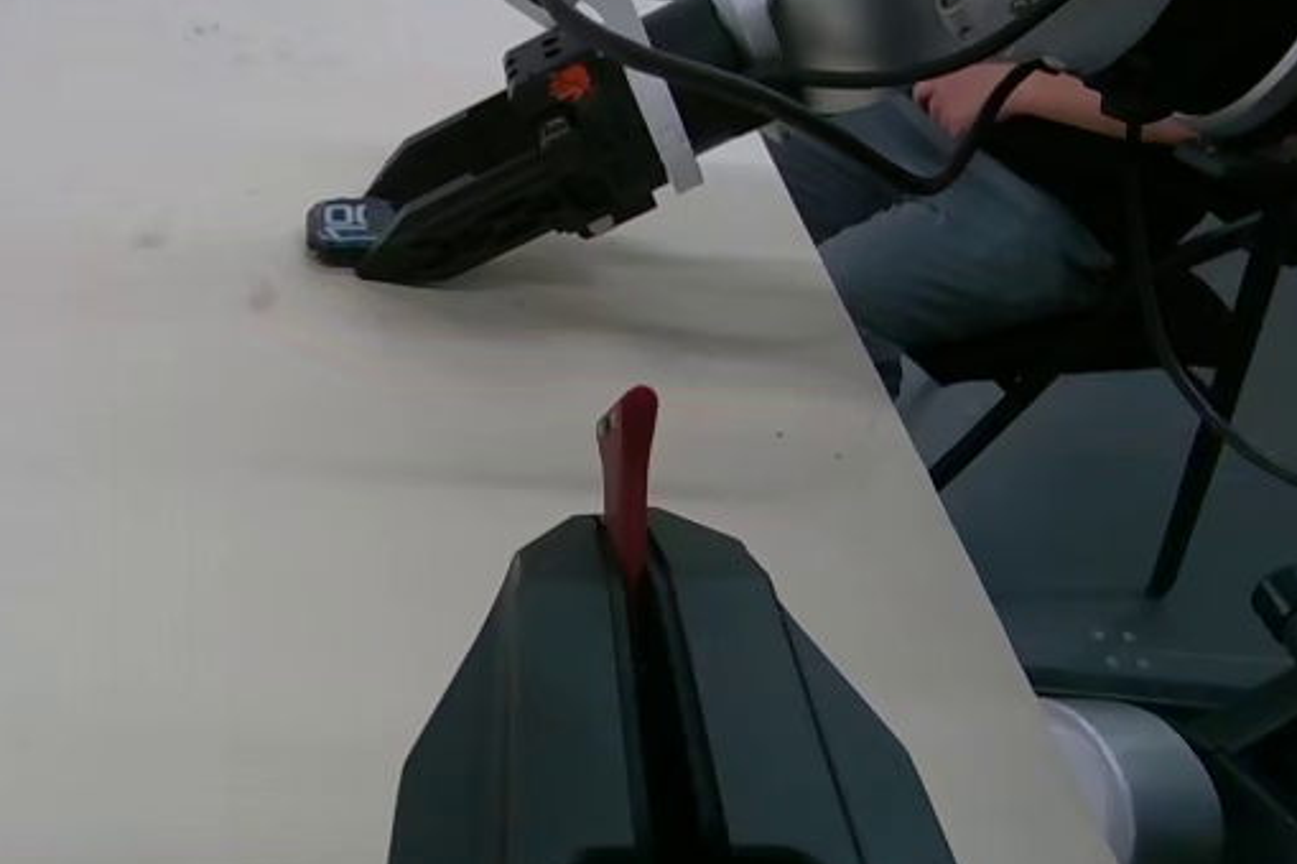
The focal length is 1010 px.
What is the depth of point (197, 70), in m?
0.447
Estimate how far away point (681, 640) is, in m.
0.074
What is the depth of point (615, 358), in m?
0.304
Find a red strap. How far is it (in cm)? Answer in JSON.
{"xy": [628, 429], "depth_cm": 8.4}
